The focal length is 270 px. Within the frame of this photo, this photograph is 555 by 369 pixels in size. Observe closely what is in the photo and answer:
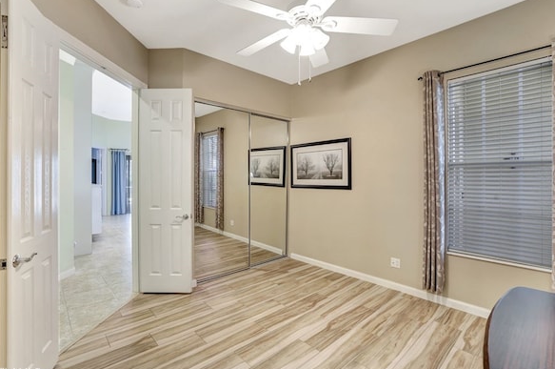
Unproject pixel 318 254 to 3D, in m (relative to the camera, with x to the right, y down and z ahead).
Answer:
(0.63, 1.06, 4.09)

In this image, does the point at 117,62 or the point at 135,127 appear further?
the point at 135,127

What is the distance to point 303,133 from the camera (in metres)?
4.29

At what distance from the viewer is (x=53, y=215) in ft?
6.09

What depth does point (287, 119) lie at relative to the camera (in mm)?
4439

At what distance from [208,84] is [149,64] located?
0.69 m

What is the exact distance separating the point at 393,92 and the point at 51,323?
12.5 feet

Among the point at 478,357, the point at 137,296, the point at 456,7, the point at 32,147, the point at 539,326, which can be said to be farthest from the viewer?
the point at 137,296

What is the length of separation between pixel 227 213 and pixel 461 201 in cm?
293

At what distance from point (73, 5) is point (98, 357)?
2684 millimetres

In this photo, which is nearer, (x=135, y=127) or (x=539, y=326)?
(x=539, y=326)

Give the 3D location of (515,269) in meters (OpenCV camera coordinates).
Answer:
(2.14, 0.76, 2.38)

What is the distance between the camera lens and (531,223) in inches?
91.2

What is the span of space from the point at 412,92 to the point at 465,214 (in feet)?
4.70

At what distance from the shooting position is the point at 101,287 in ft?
10.9

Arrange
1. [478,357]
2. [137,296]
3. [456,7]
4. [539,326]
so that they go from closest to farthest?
[539,326], [478,357], [456,7], [137,296]

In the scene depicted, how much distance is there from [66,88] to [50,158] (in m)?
2.74

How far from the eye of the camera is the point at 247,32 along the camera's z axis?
2797mm

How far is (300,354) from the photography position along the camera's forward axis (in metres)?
2.08

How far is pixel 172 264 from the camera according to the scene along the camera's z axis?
3.11 metres

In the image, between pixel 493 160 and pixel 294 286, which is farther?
pixel 294 286

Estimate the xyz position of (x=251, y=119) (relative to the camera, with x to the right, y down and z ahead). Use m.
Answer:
(-0.39, -0.99, 4.05)

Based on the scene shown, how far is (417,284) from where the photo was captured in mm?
3017
